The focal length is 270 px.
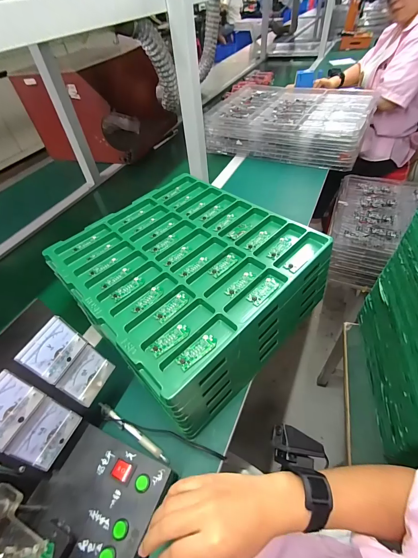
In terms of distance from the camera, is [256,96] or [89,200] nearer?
[89,200]

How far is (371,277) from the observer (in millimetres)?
848

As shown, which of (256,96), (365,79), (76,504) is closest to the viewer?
(76,504)

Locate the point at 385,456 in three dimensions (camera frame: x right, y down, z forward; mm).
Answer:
(392, 393, 595)

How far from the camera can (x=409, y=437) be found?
1.692ft

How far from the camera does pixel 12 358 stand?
0.996 ft

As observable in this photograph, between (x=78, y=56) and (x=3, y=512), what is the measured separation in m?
1.20

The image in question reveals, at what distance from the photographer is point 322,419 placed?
1025 millimetres

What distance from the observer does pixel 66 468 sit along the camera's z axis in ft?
1.15

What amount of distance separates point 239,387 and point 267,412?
2.564ft

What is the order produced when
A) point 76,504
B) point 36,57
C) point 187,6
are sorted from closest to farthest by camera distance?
1. point 76,504
2. point 187,6
3. point 36,57

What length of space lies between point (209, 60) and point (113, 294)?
1.87 metres

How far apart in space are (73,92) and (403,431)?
1308 mm

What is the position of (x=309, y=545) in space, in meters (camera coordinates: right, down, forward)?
(0.145, 0.386, 0.388)

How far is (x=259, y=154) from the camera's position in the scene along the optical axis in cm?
99.8

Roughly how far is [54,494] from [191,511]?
0.647 feet

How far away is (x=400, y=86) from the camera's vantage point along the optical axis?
1.08 m

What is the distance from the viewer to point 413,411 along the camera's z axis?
0.51 metres

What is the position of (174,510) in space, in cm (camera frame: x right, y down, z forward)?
(-3.3, 22.5, 26.0)

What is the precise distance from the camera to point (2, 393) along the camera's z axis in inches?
11.51

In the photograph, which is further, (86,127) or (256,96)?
(256,96)

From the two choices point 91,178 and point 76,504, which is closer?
point 76,504

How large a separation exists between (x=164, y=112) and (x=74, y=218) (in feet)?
2.49
